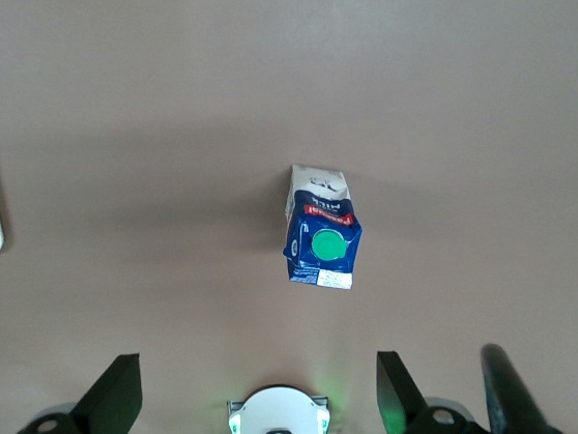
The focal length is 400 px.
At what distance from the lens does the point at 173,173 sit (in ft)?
1.93

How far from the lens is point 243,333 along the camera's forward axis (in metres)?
0.69

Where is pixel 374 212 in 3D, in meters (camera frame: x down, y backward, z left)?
(-0.007, -0.624, -0.132)

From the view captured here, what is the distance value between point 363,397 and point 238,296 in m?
0.32

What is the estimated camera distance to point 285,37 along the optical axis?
530mm

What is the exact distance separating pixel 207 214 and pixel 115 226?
14.4 centimetres

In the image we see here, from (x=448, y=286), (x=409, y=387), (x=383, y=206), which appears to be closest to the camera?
(x=409, y=387)

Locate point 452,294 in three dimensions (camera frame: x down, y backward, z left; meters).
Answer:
(0.132, -0.682, -0.277)

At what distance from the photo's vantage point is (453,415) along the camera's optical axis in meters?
0.10

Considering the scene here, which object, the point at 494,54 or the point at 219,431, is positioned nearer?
the point at 494,54

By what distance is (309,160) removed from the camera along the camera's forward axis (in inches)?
23.25

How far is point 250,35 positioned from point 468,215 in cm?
42.4

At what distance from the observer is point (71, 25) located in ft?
1.68

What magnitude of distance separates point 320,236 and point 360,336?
35.7 cm

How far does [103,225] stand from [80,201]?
4.8 cm

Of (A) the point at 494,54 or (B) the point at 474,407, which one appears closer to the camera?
(A) the point at 494,54

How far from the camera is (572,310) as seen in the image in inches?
27.71

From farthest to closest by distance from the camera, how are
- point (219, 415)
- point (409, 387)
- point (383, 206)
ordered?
1. point (219, 415)
2. point (383, 206)
3. point (409, 387)

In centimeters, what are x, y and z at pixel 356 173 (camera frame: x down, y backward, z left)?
(-6.5, -60.1, -10.1)

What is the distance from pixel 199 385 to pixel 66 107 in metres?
0.52

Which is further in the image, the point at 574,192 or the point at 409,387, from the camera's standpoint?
the point at 574,192

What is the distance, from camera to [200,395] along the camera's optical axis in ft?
2.42

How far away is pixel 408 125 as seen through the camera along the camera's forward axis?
1.898ft
